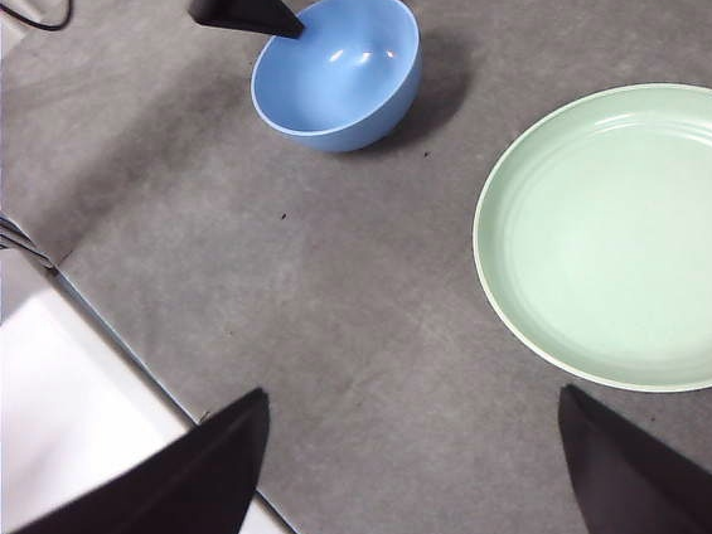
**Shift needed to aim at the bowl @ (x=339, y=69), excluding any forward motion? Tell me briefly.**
6.2 cm left and 5.5 cm up, then it's aligned.

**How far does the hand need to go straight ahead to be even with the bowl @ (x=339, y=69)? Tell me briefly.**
40.4 cm along the approach axis.

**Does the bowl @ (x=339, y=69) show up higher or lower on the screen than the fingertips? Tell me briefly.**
The bowl @ (x=339, y=69) is higher in the 2D image.

